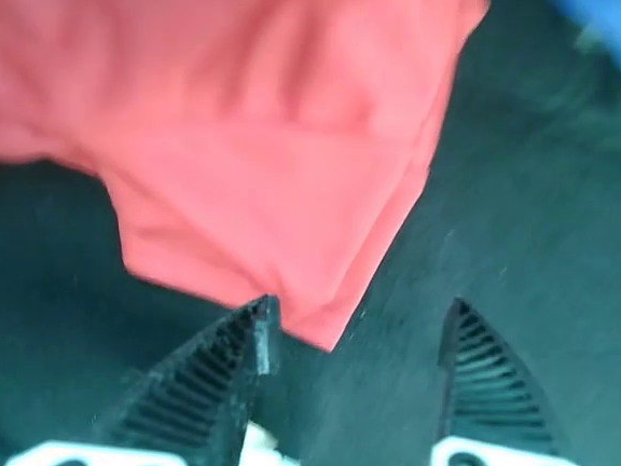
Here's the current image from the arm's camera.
the point at (x=126, y=290) observed depth:
23.7 centimeters.
distance the point at (x=591, y=142) to the point at (x=78, y=82):
21.7 centimeters.
camera-to-point at (x=613, y=374) distance:
24.8 centimeters.
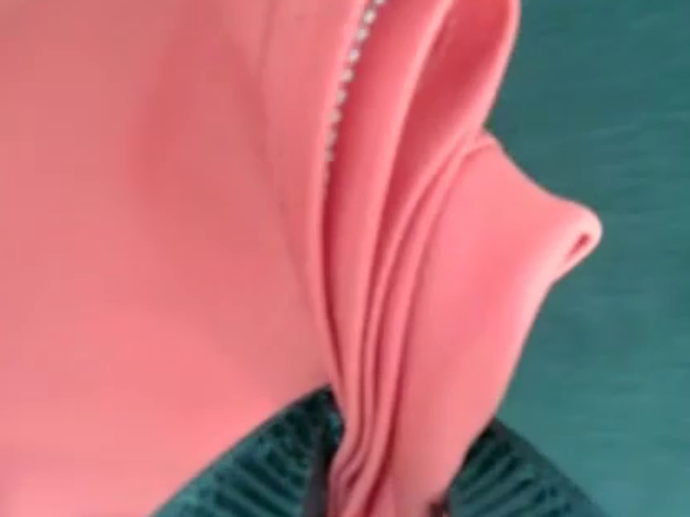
the point at (x=596, y=74) observed depth:
16.4 centimeters.
distance the point at (x=651, y=109) to the point at (x=552, y=162):
2.5 centimeters.
camera-to-point at (x=595, y=455) distance:
18.3 centimeters.
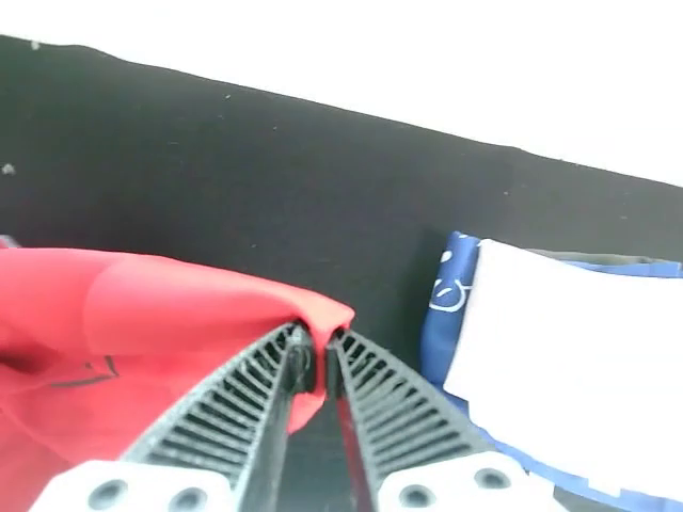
the point at (x=376, y=77) observed depth:
43.7 centimeters.
distance the point at (x=630, y=482) to the point at (x=327, y=259):
23.6 centimeters.
camera-to-point at (x=189, y=179) distance:
39.0 centimeters.
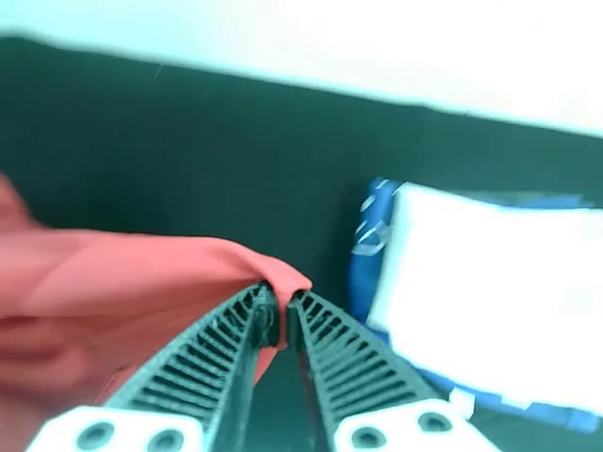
the point at (x=397, y=433) observed depth:
7.5 centimeters.
distance the point at (x=361, y=24) to the point at (x=397, y=433):
40.8 centimeters.
camera-to-point at (x=226, y=71) distance:
40.6 centimeters.
